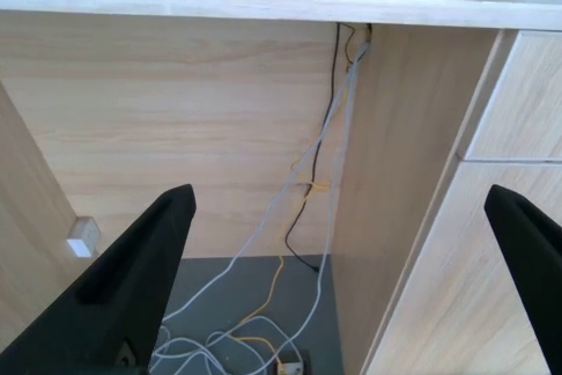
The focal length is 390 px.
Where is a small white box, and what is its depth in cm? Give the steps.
Location: (82, 239)
Edge pixels: (77, 256), (91, 217)
Apparent size = sqrt((91 - 77)**2 + (256 - 217)**2) = 41 px
True size ~ 11.0 cm
Depth = focal length * true size / apparent size = 390 * 11.0 / 41 = 104.6 cm
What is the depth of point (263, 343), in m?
1.086
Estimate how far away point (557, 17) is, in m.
0.285
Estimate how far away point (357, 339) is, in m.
0.854
